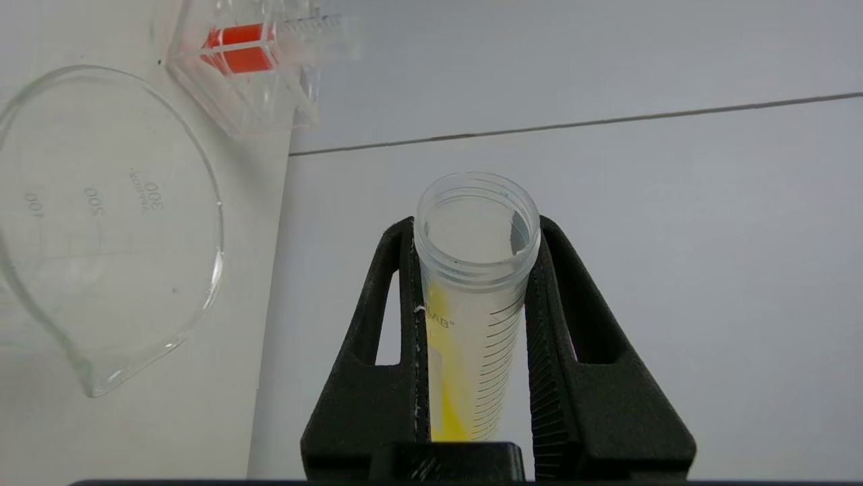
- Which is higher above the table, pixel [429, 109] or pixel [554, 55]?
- It's pixel [554, 55].
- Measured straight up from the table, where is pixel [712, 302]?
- It's 38.3 cm up.
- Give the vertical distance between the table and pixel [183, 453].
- It's 0.0 cm up.
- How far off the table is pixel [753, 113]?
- It's 46.3 cm up.
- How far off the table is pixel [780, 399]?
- Its height is 41.2 cm.
